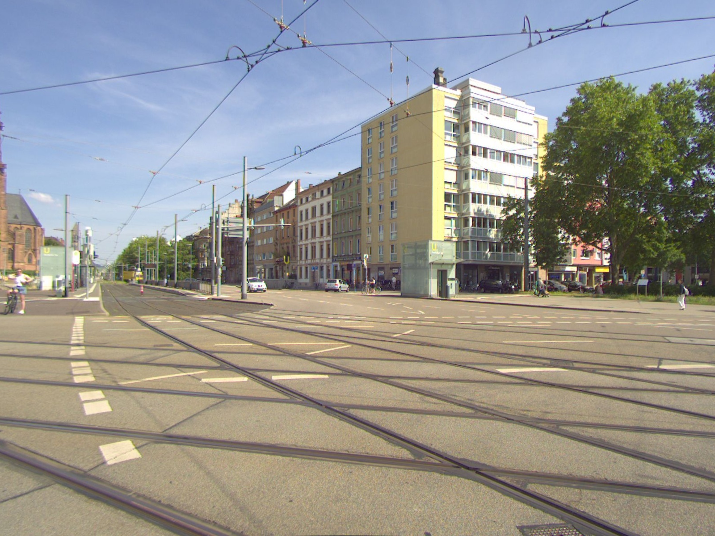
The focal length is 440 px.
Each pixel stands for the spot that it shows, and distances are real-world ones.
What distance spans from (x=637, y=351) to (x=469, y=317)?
755 cm

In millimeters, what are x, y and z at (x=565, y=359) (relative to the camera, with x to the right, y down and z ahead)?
(3906, 1659, 8322)

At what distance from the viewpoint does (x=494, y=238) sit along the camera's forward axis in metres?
53.7

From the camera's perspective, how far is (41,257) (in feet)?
139

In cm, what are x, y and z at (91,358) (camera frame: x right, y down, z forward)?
(-516, 168, 844)

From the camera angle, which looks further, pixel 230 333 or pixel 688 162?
pixel 688 162

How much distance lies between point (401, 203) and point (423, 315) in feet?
128

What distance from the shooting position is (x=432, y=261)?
33886 mm

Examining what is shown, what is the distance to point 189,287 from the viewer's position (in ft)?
151

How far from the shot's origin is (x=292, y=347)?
31.4 ft

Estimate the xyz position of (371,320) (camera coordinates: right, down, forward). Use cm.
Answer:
(48, 180, 1557)

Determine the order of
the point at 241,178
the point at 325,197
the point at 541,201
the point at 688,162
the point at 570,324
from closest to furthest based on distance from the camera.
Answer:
the point at 570,324 → the point at 241,178 → the point at 688,162 → the point at 541,201 → the point at 325,197

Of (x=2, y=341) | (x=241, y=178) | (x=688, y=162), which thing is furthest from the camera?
(x=688, y=162)

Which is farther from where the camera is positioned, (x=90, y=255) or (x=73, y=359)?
(x=90, y=255)

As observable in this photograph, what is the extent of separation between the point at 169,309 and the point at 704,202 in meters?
48.1

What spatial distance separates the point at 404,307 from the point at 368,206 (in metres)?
42.3

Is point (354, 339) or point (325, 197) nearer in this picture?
point (354, 339)

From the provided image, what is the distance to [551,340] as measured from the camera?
10.8m

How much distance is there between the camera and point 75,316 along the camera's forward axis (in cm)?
1648

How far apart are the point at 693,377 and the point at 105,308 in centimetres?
2231

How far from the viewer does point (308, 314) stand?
1828 cm

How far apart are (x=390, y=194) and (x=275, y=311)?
39.9 meters

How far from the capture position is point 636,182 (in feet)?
127
